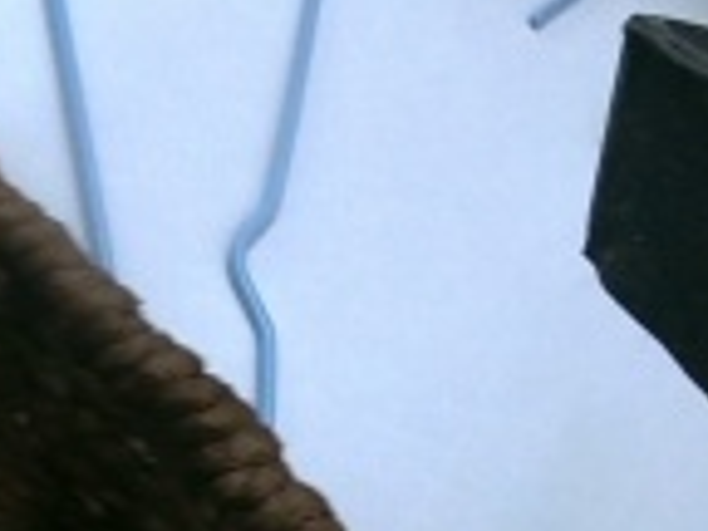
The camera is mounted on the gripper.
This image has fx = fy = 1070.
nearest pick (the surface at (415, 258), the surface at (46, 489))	surface at (46, 489)
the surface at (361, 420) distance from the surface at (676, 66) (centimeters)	18
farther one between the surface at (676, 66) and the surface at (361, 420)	surface at (361, 420)
